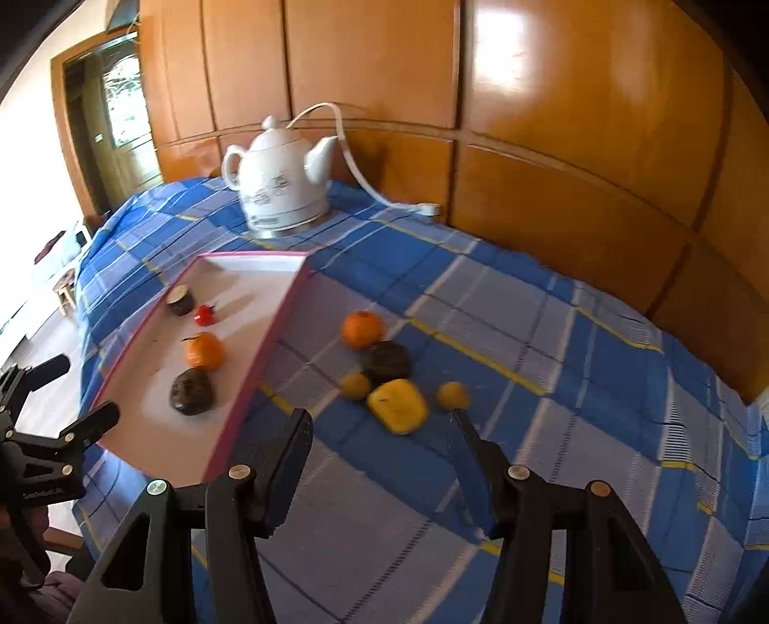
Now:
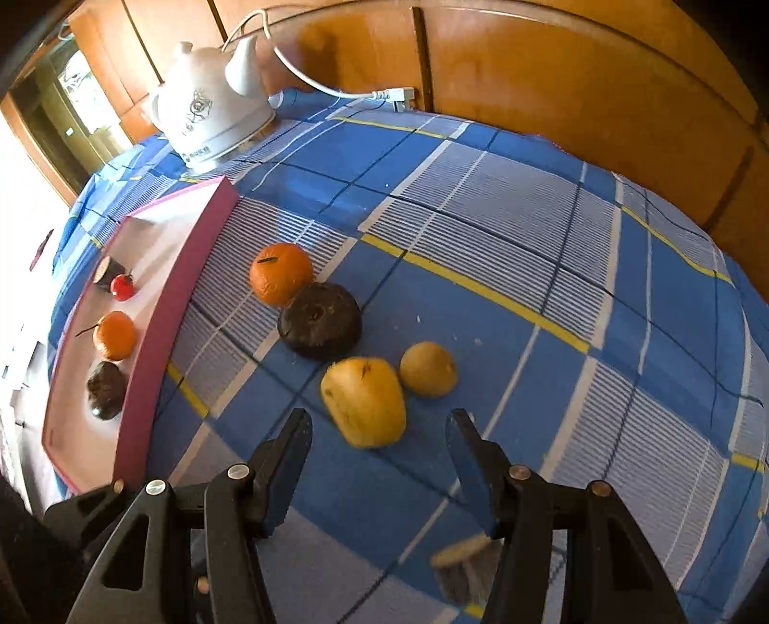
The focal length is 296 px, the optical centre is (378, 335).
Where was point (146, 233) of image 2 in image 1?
[216, 275]
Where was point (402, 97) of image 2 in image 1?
[431, 213]
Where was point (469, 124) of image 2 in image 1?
[478, 241]
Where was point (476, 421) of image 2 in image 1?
[476, 427]
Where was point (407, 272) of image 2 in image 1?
[436, 345]
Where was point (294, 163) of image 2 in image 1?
[354, 254]
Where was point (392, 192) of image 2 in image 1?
[426, 291]
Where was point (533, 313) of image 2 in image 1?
[511, 372]
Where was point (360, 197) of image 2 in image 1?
[405, 291]
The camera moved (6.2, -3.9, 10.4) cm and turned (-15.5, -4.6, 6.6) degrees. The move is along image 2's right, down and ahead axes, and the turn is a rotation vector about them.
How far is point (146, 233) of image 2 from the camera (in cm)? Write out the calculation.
Match in image 1: (216, 275)
Lens distortion: too large to triangulate
Depth ≈ 26.4 cm
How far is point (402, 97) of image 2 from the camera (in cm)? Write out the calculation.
Match in image 1: (431, 213)
Lens distortion: too large to triangulate
Depth ≈ 27.4 cm
